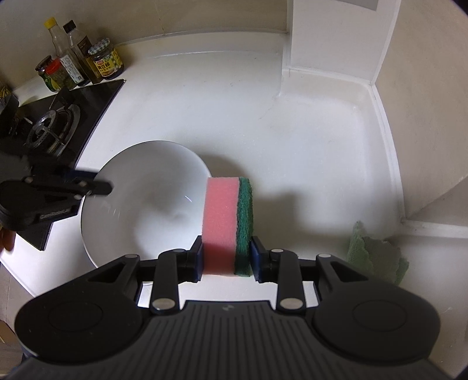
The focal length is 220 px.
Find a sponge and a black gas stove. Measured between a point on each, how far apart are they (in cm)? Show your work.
Sponge: at (228, 214), depth ≈ 13.6 cm
Black gas stove: at (56, 126), depth ≈ 36.5 cm
Gap across the image ≈ 41.5 cm
Depth gap = 36.5 − 13.6 = 22.9 cm
Total distance = √(gap across the image² + depth gap²) = √(41.5² + 22.9²) = 47.4 cm
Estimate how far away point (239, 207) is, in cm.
13.8
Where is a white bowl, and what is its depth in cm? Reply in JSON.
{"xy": [151, 212], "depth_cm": 27.0}
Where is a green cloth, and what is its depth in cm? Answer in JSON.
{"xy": [374, 256], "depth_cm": 19.1}
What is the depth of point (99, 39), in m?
0.418
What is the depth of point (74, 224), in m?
0.295
